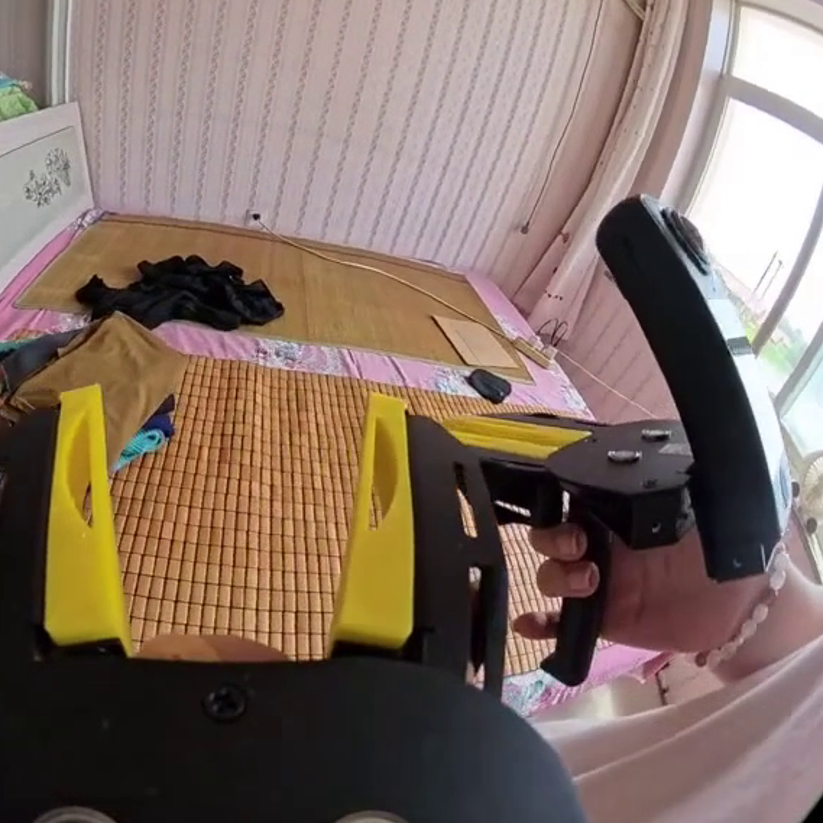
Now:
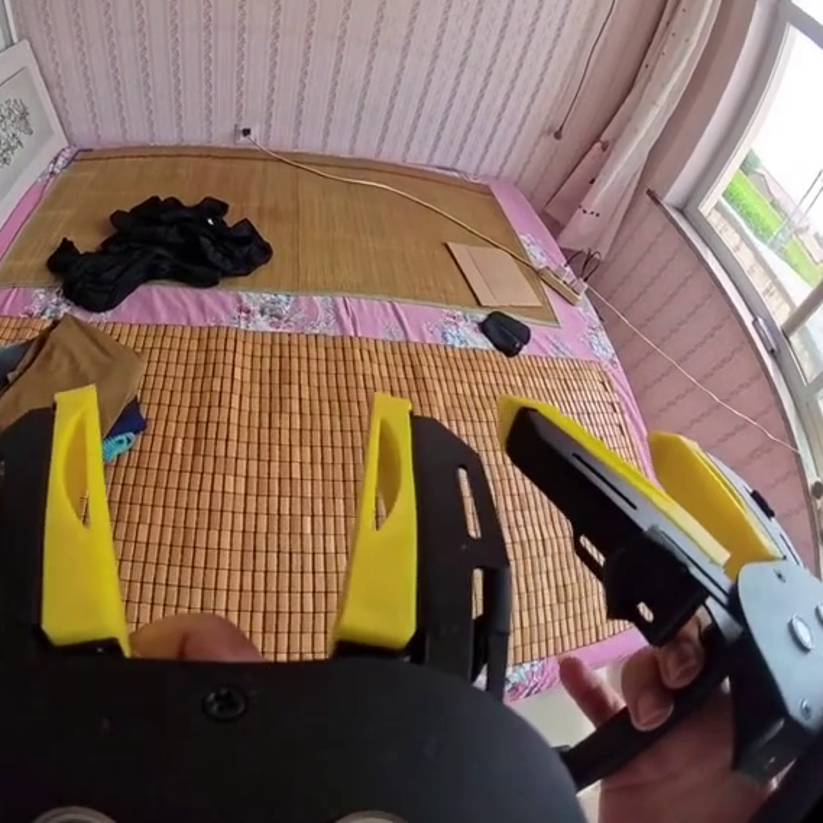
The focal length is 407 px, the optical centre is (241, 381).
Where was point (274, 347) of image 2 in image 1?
[290, 382]
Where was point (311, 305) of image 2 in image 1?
[320, 353]
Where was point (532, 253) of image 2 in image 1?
[506, 328]
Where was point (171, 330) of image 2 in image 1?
[195, 359]
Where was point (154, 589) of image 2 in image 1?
[179, 585]
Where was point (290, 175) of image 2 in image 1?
[294, 254]
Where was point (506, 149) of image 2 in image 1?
[480, 244]
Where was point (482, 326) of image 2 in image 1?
[469, 379]
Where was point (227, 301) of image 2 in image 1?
[246, 343]
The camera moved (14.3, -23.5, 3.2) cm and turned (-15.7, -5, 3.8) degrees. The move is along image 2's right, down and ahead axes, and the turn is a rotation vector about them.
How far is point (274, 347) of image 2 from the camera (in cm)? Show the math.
Same point in image 1: (290, 382)
Lens distortion: small
Corrected for the turn = (290, 382) rotated by (15.7, 5, -3.8) degrees = (325, 262)
Disparity in y = 262 - 347 = -85 px
Pixels from centre = 262 - 381 = -119 px
Depth = (focal length * move down - pixels from centre * move ahead) / disparity = (407 * (-23.5) - (-119) * 3.2) / (-85) = (-9564.5 - (-380.8)) / (-85) = -9183.7 / (-85) = 108.0 cm
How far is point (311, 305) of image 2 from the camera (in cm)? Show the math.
Same point in image 1: (320, 353)
Lens distortion: small
Corrected for the turn = (320, 353) rotated by (15.7, 5, -3.8) degrees = (358, 227)
Disparity in y = 227 - 305 = -78 px
Pixels from centre = 227 - 381 = -154 px
Depth = (focal length * move down - pixels from centre * move ahead) / disparity = (407 * (-23.5) - (-154) * 3.2) / (-78) = (-9564.5 - (-492.8)) / (-78) = -9071.7 / (-78) = 116.3 cm
